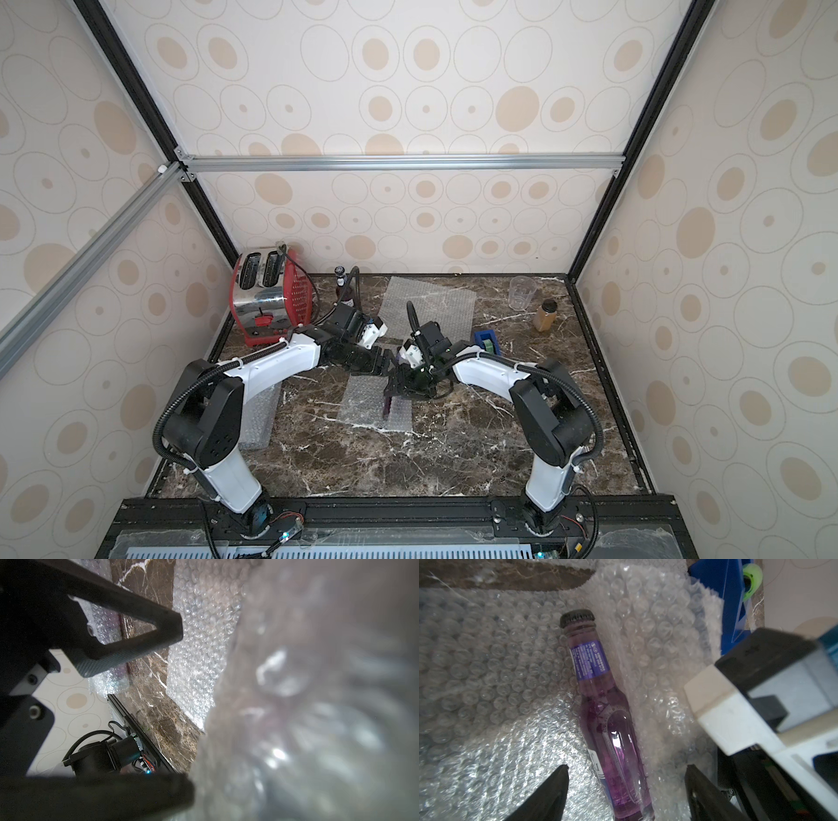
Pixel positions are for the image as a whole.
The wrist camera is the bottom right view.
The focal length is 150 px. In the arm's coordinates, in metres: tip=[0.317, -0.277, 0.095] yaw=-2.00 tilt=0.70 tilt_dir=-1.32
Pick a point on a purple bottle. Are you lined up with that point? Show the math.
Purple bottle: pixel (607, 706)
Where the gripper would land if lowered vertically: (610, 757)
Error right in the picture ≈ -0.001 m
Error up in the picture ≈ 0.037 m
Picture right, in the arm's axes = (cos(yaw), sin(yaw)) = (cos(-2.00), sin(-2.00)) = (-0.416, -0.909)
Picture up, in the arm's axes = (-sin(yaw), cos(yaw)) = (0.909, -0.416)
Move = error right × picture right + error up × picture up = -0.001 × (-0.416, -0.909) + 0.037 × (0.909, -0.416) = (0.034, -0.014) m
Goal = tip + move = (0.317, -0.277) + (0.034, -0.014) = (0.351, -0.291) m
Distance to move = √(0.034² + (-0.014)²) = 0.037 m
Lined up (within 0.02 m)? 0.037 ≥ 0.02, so no
